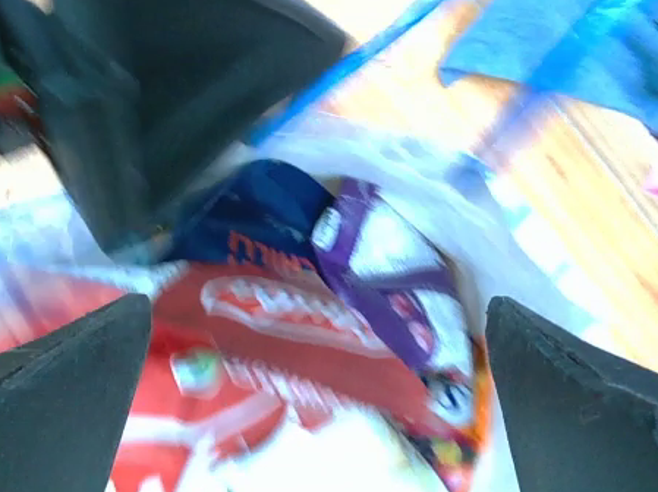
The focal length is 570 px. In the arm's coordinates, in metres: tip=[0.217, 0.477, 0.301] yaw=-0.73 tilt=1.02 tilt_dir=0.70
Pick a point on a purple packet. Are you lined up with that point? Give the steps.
Purple packet: pixel (381, 267)
Spot straight below the gripper: (244, 314)
Error right in the picture ≈ 0.070 m
Error up in the picture ≈ 0.028 m
Picture right, in the arm's axes = (cos(yaw), sin(yaw)) = (cos(-0.73), sin(-0.73)) = (0.745, -0.667)
Picture up, in the arm's axes = (-sin(yaw), cos(yaw)) = (0.667, 0.745)
Move = error right * picture right + error up * picture up = 0.070 * (0.745, -0.667) + 0.028 * (0.667, 0.745) = (0.071, -0.026) m
Target = tip + move = (0.217, 0.477) + (0.071, -0.026) = (0.288, 0.451) m
Length of the move = sqrt(0.071^2 + (-0.026)^2) = 0.076 m
Lined up (within 0.02 m)? 0.076 >= 0.02, so no
